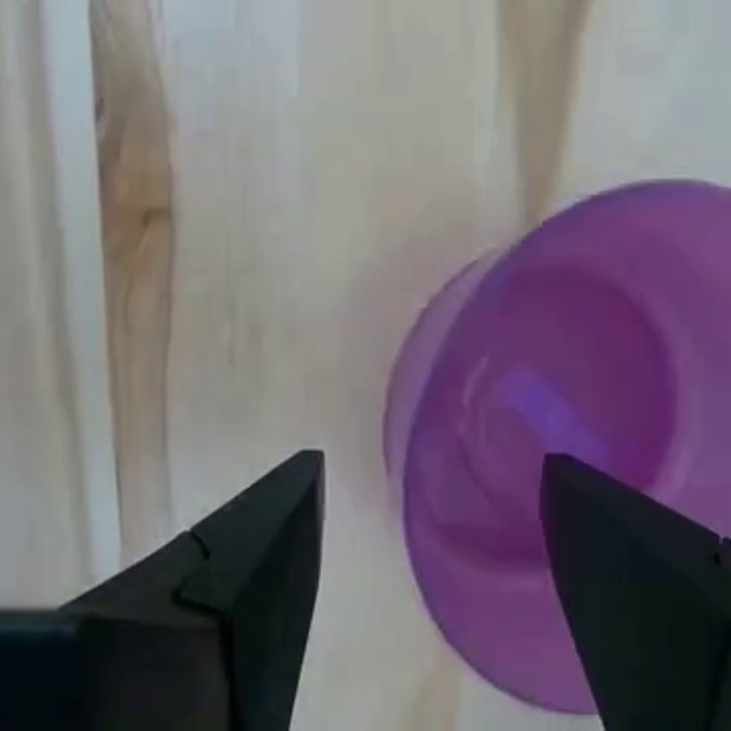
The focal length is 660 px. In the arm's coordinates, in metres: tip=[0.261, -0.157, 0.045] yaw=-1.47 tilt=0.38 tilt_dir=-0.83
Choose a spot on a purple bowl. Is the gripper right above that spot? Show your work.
Purple bowl: at (638, 346)
Where the gripper would land: (350, 416)
Offset right in the image ~ 0.081 m
Offset up in the image ~ 0.017 m
Image right, in the arm's axes = (cos(yaw), sin(yaw)) = (cos(-1.47), sin(-1.47)) = (0.101, -0.995)
Image up, in the arm's axes = (-sin(yaw), cos(yaw)) = (0.995, 0.101)
Move = offset right * image right + offset up * image up = 0.081 * (0.101, -0.995) + 0.017 * (0.995, 0.101) = (0.025, -0.079) m
Goal = tip + move = (0.261, -0.157) + (0.025, -0.079) = (0.286, -0.236) m
Distance to move = sqrt(0.025**2 + (-0.079)**2) = 0.083 m
Lined up (within 0.02 m)? 0.083 >= 0.02, so no
